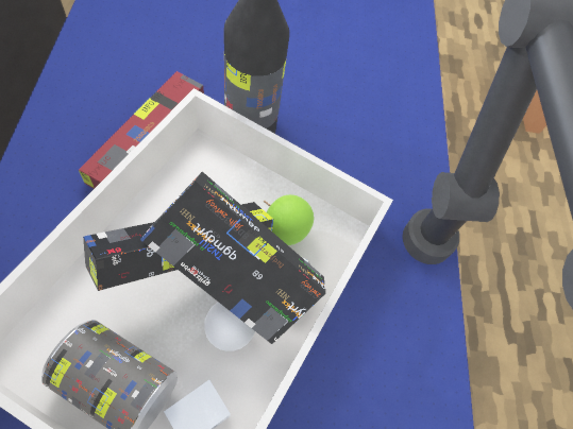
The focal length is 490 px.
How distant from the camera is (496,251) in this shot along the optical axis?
171.0 cm

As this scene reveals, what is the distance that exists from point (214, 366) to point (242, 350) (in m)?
0.036

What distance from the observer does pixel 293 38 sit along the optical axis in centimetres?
82.4

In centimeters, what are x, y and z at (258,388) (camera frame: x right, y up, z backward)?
(-3.0, -19.3, -56.8)

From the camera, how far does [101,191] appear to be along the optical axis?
22.72 inches

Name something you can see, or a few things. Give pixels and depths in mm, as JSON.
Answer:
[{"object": "ball", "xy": [226, 329], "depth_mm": 534}, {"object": "can", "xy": [108, 379], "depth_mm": 488}, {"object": "bottle", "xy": [256, 38], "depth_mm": 539}]

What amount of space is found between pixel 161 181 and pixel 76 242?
0.135 m

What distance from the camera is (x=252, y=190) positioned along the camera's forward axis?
2.232 ft

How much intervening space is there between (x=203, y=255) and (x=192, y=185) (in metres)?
0.073

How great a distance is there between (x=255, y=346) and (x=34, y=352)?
9.33 inches

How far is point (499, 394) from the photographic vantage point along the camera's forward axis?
1.490m

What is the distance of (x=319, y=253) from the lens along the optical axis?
0.648 m

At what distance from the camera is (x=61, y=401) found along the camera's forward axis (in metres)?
0.544

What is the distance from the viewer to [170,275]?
0.616m

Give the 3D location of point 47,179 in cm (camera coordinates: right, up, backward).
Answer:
(-30.7, 4.6, -66.0)
